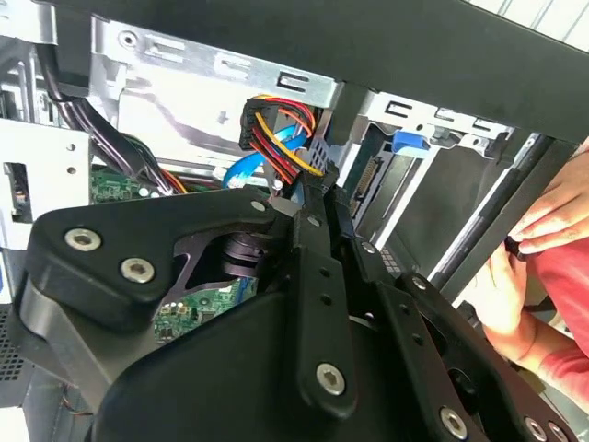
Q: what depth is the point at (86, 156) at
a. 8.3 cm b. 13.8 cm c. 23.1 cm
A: b
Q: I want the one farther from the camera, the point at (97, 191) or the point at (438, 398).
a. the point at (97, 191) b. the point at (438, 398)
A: a
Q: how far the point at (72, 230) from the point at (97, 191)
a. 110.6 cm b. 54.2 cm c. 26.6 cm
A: c
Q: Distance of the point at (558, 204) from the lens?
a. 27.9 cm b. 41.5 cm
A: b
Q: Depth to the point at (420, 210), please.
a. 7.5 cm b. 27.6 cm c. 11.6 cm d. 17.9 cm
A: b
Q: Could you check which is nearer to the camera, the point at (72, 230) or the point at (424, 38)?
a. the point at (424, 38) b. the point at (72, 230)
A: b
